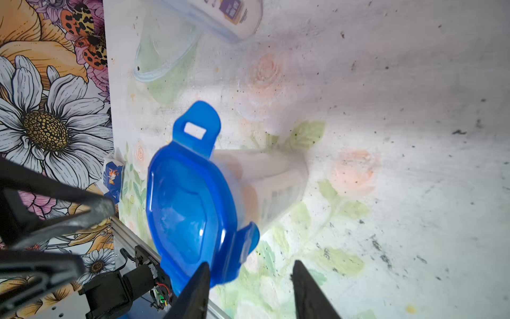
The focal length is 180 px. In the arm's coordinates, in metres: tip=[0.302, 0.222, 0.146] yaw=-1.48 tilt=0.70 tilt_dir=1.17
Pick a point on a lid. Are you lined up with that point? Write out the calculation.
Lid: at (176, 193)
Spot straight below the gripper: (325, 197)
Offset right in the picture ≈ -0.054 m
Offset up in the picture ≈ 0.030 m
Picture right, in the arm's axes = (cos(yaw), sin(yaw)) = (cos(-1.48), sin(-1.48)) = (0.091, -0.996)
Picture up, in the arm's axes = (-sin(yaw), cos(yaw)) = (0.996, 0.091)
Move = offset right × picture right + offset up × picture up = -0.054 × (0.091, -0.996) + 0.030 × (0.996, 0.091) = (0.025, 0.057) m
New position = tip + move = (0.302, 0.222) + (0.025, 0.057) = (0.327, 0.279) m
Distance to move = √(0.025² + 0.057²) = 0.062 m
Lined up (within 0.02 m)? 0.062 ≥ 0.02, so no
